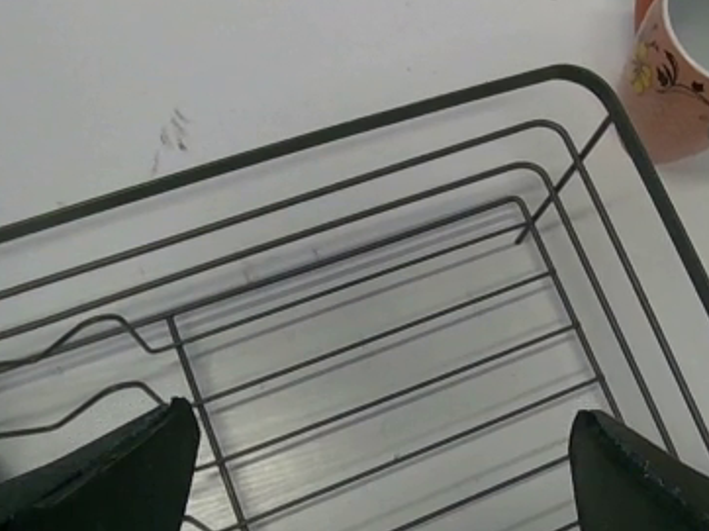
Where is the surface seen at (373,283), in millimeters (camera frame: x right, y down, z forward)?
(10, 10, 414)

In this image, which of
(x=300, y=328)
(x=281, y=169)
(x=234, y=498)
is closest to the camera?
(x=234, y=498)

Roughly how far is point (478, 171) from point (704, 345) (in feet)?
0.526

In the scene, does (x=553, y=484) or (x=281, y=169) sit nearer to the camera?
(x=553, y=484)

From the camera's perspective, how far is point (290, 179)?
432mm

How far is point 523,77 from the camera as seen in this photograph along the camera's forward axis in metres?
0.341

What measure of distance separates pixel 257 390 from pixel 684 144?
0.262 metres

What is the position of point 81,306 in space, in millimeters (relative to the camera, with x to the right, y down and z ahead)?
(-139, 22, 400)

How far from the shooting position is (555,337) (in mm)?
409

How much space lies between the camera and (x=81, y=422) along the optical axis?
38.0 cm

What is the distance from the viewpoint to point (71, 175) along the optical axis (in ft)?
1.394

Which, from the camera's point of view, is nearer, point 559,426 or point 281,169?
point 559,426

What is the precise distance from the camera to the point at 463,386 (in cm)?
39.7

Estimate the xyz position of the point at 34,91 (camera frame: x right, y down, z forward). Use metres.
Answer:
(-0.174, -0.094, 0.440)

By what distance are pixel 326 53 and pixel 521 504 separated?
276mm

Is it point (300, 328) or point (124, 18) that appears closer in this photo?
point (300, 328)

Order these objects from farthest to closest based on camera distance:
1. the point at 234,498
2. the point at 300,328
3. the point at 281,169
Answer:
the point at 281,169
the point at 300,328
the point at 234,498

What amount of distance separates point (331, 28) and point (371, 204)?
0.114 metres

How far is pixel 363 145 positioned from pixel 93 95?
15.1cm

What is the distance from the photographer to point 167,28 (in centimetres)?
45.9

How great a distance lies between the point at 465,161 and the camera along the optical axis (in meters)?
0.442

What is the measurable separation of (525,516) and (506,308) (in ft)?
0.363

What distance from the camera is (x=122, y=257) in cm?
41.0
